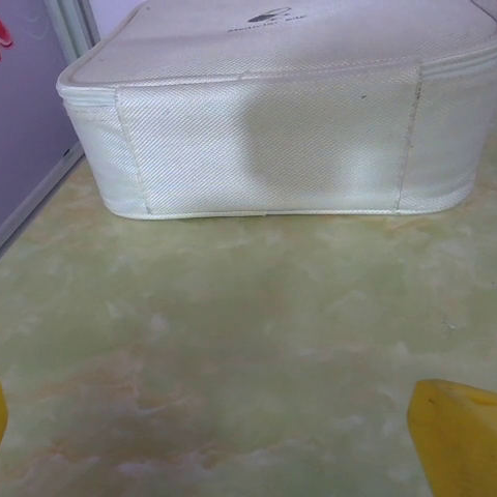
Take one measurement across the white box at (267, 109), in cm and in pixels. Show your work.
Physical span ≈ 23.5 cm
Edge pixels: (66, 109), (494, 109)
Apparent span = 494 − 66 = 428 px
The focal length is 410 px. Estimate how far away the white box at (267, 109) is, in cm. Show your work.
Distance from the camera = focal length × physical span / apparent span = 410 × 23.5 / 428 = 22.5 cm
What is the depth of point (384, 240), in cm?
22.9
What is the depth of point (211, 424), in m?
0.168
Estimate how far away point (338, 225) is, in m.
0.245
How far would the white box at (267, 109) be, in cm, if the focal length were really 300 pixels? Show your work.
Distance from the camera = focal length × physical span / apparent span = 300 × 23.5 / 428 = 16.5 cm
